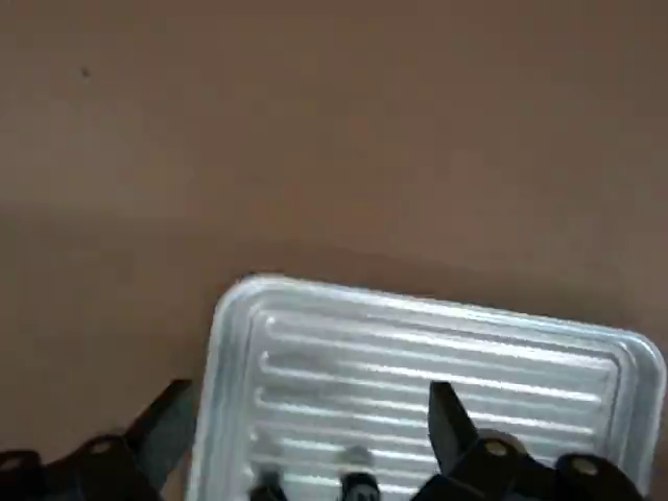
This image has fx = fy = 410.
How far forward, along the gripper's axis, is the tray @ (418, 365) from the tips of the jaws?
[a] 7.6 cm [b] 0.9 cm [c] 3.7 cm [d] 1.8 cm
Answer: a
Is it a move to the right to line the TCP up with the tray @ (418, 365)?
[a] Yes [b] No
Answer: a
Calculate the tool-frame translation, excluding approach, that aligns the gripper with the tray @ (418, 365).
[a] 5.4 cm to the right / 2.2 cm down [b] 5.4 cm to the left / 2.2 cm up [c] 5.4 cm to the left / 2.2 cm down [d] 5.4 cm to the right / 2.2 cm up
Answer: a
